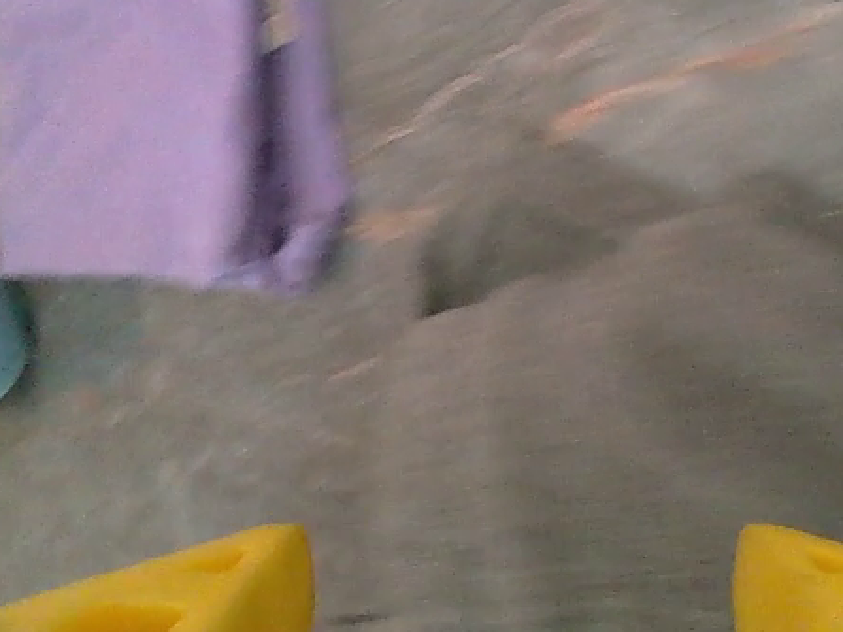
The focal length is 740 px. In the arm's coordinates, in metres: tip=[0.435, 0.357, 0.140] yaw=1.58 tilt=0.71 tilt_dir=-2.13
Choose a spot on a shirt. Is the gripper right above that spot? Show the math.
Shirt: pixel (121, 46)
Spot straight below the gripper: (773, 397)
Error right in the image ≈ -0.254 m
Error up in the image ≈ 0.109 m
Image right, in the arm's axes = (cos(yaw), sin(yaw)) = (cos(1.58), sin(1.58)) = (-0.009, 1.000)
Image up, in the arm's axes = (-sin(yaw), cos(yaw)) = (-1.000, -0.009)
Move = error right * image right + error up * image up = -0.254 * (-0.009, 1.000) + 0.109 * (-1.000, -0.009) = (-0.107, -0.255) m
Goal = tip + move = (0.435, 0.357) + (-0.107, -0.255) = (0.328, 0.102) m
Length of the move = sqrt((-0.107)^2 + (-0.255)^2) = 0.277 m
Lined up (within 0.02 m)? 0.277 >= 0.02, so no
